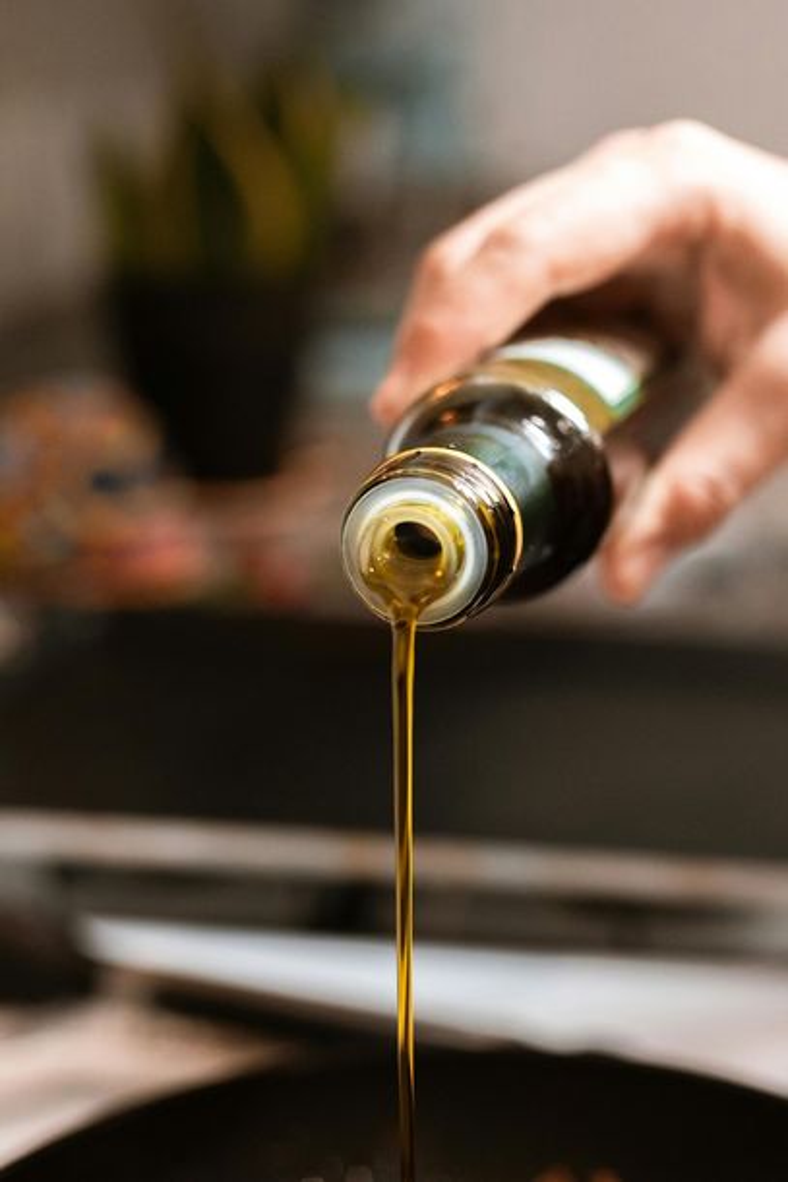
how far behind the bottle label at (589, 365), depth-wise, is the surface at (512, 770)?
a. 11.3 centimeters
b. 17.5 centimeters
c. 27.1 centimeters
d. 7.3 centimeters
c

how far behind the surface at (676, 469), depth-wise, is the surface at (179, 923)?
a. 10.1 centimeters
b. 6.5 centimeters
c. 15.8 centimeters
c

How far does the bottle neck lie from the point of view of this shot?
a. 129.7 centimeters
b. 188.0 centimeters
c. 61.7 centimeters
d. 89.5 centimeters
c

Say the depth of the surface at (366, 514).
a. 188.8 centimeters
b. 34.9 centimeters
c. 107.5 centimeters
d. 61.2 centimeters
d

